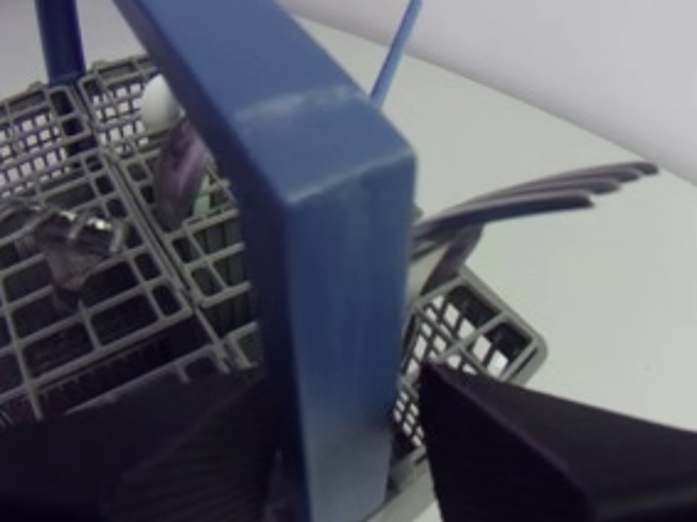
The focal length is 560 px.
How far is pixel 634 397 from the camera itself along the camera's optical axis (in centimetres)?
27.2

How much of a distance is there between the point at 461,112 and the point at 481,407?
0.413 meters

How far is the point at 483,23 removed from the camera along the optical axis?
0.469 meters

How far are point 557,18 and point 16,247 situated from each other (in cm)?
44.5

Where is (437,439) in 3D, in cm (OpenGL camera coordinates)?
(1.5, -3.0, -9.1)

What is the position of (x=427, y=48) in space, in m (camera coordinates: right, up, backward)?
(0.077, 0.209, -0.519)

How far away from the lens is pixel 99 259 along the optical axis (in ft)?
0.480

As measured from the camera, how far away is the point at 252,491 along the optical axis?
0.280ft

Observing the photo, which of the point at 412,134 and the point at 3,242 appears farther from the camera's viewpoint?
the point at 412,134

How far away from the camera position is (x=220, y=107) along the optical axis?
5.7cm

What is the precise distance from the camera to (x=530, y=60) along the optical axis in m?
0.464

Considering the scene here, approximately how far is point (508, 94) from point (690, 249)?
0.754 ft

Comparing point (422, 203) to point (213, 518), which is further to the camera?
point (422, 203)

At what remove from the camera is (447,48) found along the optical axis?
1.661ft

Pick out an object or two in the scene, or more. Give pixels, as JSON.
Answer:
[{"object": "blue handle", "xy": [259, 84]}, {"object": "grey cutlery basket", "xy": [62, 257]}, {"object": "fork", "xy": [543, 195]}]

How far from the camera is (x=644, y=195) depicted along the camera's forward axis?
39.4 cm

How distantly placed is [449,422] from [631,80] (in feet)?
1.444

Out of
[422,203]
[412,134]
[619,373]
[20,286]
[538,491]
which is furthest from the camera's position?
[412,134]
